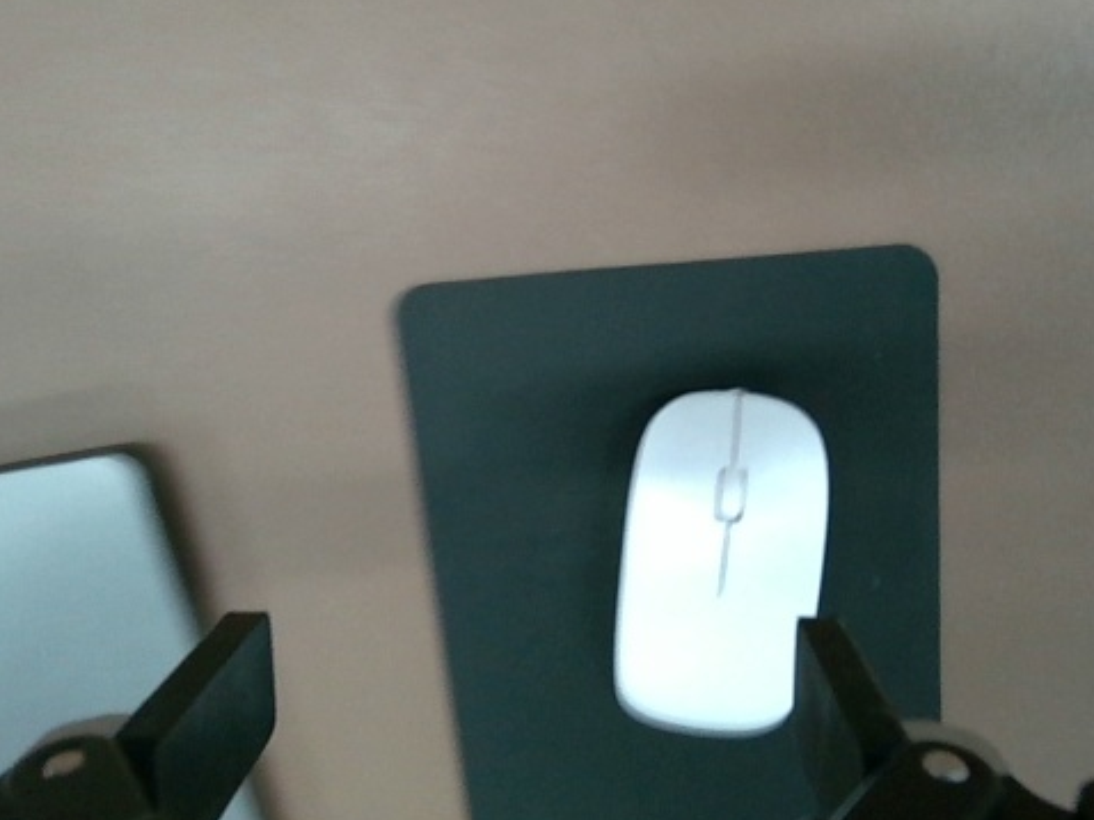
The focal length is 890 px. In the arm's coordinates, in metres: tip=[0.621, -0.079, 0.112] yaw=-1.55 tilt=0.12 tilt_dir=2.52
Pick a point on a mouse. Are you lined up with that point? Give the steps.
Mouse: pixel (726, 523)
Where the gripper would land: (582, 456)
Offset right in the image ≈ 0.044 m
Offset up in the image ≈ -0.012 m
Image right, in the arm's axes = (cos(yaw), sin(yaw)) = (cos(-1.55), sin(-1.55)) = (0.021, -1.000)
Image up, in the arm's axes = (-sin(yaw), cos(yaw)) = (1.000, 0.021)
Move = offset right × image right + offset up × image up = 0.044 × (0.021, -1.000) + (-0.012) × (1.000, 0.021) = (-0.011, -0.044) m
New position = tip + move = (0.621, -0.079) + (-0.011, -0.044) = (0.610, -0.123) m
Distance to move = √((-0.011)² + (-0.044)²) = 0.045 m
Lined up (within 0.02 m)? 0.045 ≥ 0.02, so no
